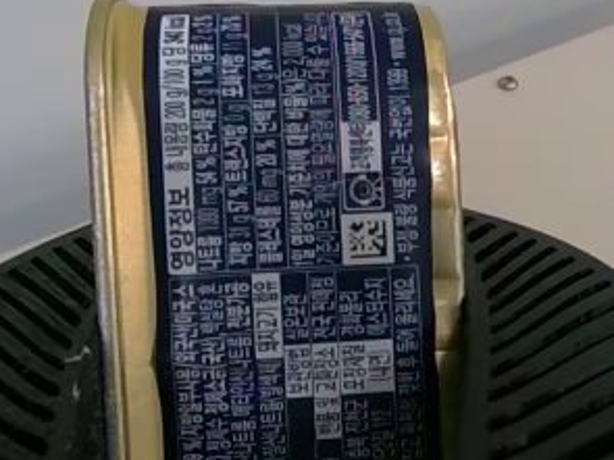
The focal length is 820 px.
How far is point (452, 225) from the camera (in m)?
0.106
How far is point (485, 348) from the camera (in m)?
0.098
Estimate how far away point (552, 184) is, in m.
0.478
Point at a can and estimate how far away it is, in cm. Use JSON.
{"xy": [277, 186], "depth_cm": 10.3}
